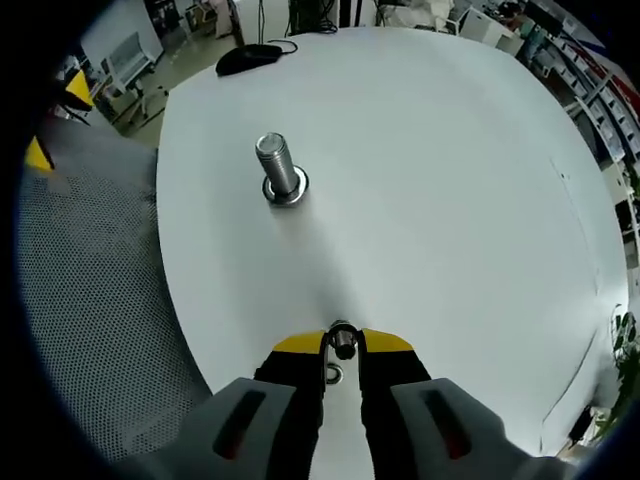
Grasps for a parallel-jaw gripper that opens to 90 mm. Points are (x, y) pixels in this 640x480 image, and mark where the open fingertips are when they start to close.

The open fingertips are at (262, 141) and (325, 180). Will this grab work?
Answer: Yes

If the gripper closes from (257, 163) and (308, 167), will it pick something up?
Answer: Yes

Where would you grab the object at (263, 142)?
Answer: [[253, 184], [307, 160]]

